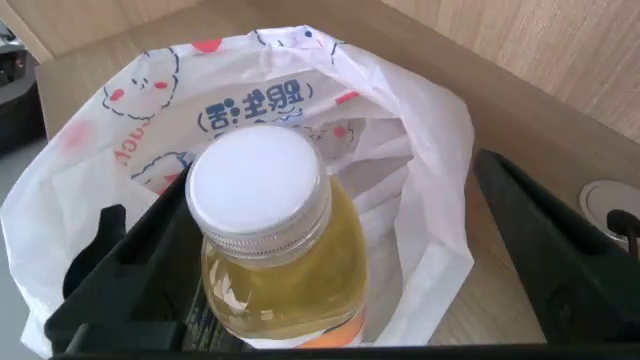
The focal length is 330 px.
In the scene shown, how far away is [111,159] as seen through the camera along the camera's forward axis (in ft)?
0.840

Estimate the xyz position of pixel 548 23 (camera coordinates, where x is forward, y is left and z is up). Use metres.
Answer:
(0.299, -0.211, 0.145)

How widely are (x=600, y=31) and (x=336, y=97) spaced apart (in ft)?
0.742

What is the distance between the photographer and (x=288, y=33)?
0.891ft

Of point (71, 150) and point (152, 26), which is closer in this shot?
point (71, 150)

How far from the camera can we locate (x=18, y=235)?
181 millimetres

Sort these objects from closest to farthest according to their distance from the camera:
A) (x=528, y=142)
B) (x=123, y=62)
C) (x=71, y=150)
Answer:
1. (x=71, y=150)
2. (x=528, y=142)
3. (x=123, y=62)

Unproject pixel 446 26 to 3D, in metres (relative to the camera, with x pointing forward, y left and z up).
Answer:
(0.389, -0.152, 0.185)

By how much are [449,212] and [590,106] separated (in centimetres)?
22.3

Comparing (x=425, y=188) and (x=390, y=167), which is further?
(x=390, y=167)

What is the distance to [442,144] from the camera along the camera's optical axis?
0.203 m

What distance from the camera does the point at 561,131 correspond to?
1.040 ft

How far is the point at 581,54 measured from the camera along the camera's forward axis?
0.947ft

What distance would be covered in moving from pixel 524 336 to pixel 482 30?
304mm

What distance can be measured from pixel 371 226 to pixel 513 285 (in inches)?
4.34

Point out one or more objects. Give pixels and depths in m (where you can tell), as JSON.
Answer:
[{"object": "bag", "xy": [331, 110], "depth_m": 0.300}, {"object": "yellow bottle", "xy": [272, 250]}]

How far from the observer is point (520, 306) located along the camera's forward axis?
0.228m

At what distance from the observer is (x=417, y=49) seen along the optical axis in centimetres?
41.1
